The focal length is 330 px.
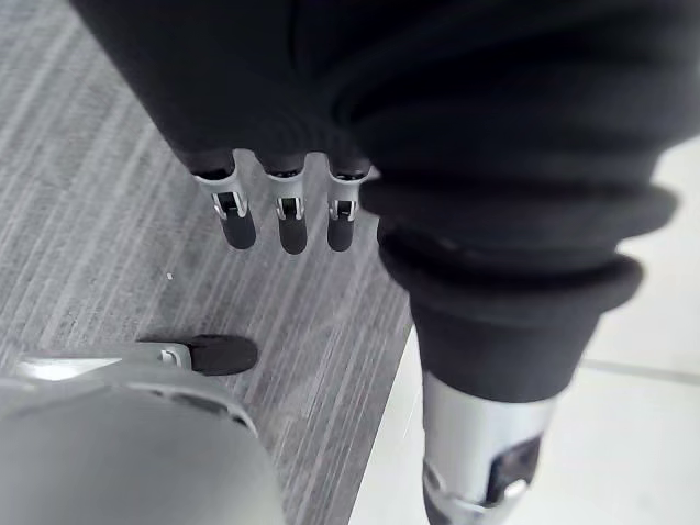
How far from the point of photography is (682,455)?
0.849 ft

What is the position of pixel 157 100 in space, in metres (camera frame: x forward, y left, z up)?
(0.078, 0.044, 0.037)

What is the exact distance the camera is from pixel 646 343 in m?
0.316

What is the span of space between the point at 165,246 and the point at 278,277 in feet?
0.566

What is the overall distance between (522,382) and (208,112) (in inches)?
3.38

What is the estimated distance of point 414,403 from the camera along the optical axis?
2.024 feet

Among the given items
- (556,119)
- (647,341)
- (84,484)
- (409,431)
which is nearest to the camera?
(556,119)

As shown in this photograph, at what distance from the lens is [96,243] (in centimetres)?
48.5

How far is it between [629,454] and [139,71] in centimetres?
43.3

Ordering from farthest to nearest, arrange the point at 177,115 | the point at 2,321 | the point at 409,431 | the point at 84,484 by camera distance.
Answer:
the point at 409,431, the point at 2,321, the point at 84,484, the point at 177,115

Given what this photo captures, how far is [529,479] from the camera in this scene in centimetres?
6.7

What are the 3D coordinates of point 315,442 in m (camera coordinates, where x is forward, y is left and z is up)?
(0.588, 0.060, -0.321)

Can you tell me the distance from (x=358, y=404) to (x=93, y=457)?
0.524 m

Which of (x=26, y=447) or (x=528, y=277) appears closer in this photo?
(x=528, y=277)

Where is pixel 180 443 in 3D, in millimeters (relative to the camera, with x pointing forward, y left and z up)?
(176, 89, -95)

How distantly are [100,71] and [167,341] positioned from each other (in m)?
0.396

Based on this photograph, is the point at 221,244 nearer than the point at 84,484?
No

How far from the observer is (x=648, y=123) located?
46 millimetres

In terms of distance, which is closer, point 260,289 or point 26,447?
point 26,447

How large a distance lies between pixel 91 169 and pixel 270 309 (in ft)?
1.048

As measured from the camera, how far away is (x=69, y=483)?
129 mm

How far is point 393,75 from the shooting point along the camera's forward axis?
5.2 cm

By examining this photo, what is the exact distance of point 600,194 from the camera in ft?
0.164
